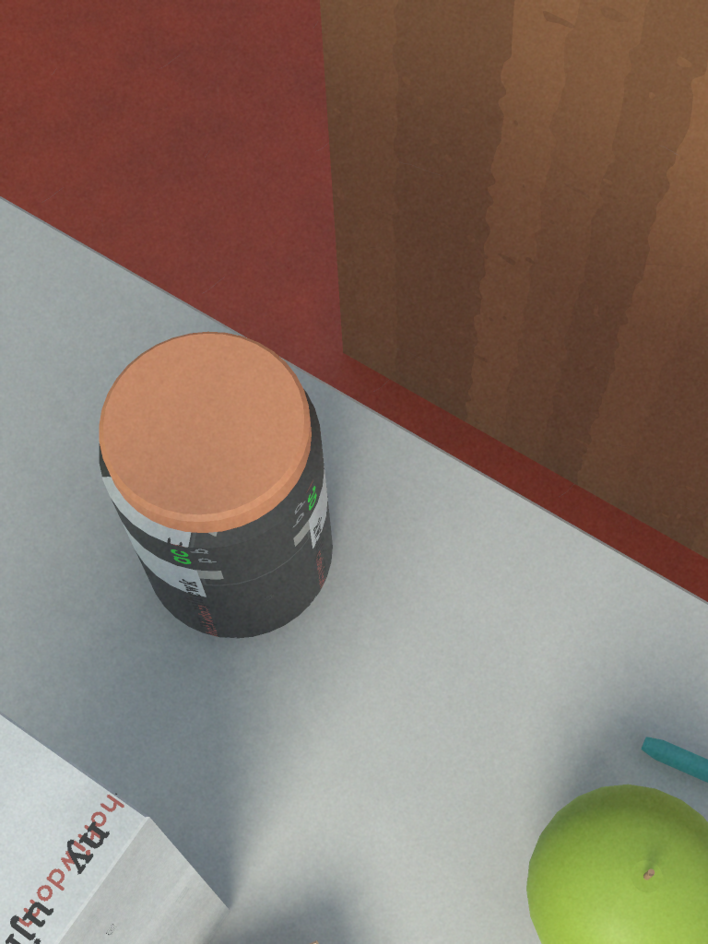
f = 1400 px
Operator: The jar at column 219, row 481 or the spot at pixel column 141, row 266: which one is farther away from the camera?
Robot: spot at pixel column 141, row 266
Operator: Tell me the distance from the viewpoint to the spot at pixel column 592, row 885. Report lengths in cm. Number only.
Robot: 52.2
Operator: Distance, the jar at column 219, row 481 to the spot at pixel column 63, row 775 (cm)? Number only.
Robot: 15.0
